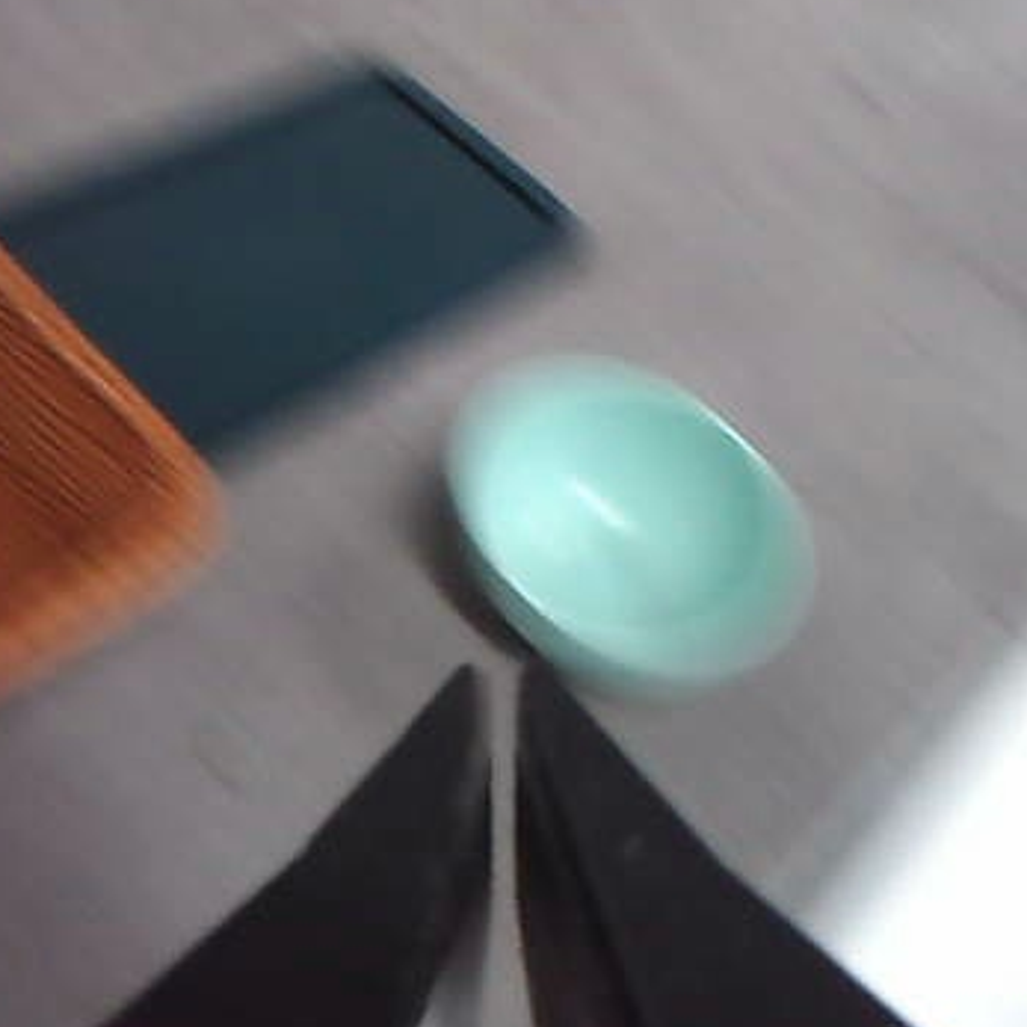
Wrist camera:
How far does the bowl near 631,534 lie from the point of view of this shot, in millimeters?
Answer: Looks like 534 mm.
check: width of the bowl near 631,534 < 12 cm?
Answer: No.
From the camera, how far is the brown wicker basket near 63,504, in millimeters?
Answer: Estimated at 480 mm.
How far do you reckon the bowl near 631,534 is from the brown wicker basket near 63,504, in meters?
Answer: Best guess: 0.215 m.
